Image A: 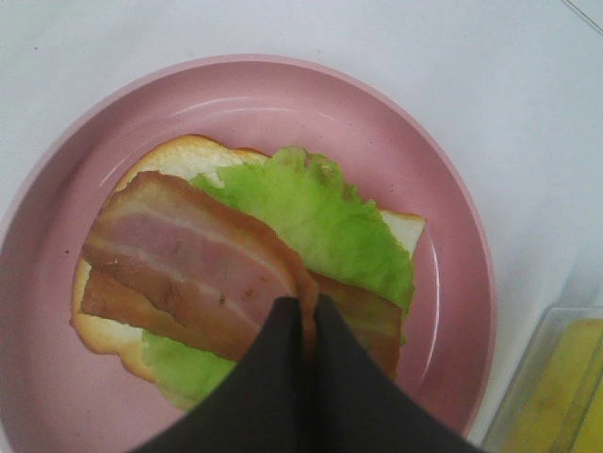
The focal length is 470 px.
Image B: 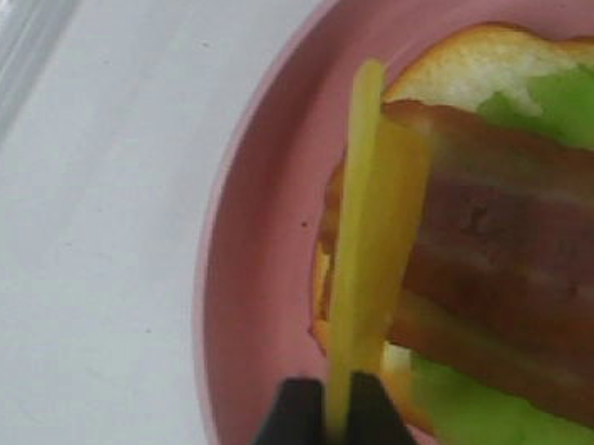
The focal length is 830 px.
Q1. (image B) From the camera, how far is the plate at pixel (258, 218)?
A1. ~217 millimetres

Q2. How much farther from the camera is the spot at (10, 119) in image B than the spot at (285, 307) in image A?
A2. 146 millimetres

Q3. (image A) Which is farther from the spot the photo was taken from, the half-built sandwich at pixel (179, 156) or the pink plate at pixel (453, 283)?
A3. the pink plate

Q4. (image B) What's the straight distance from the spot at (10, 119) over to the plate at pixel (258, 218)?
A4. ~89 millimetres

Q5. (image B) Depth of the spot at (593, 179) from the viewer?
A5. ~185 millimetres

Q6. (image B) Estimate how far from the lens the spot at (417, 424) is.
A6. ~198 millimetres

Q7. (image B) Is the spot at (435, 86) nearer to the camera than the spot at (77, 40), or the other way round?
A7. the spot at (435, 86)

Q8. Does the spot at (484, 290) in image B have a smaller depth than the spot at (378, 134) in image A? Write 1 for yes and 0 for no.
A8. 1

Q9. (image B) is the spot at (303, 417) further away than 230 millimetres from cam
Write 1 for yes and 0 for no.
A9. 0

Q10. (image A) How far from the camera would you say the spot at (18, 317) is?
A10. ~178 millimetres

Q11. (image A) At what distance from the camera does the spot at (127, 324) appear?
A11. ~170 millimetres

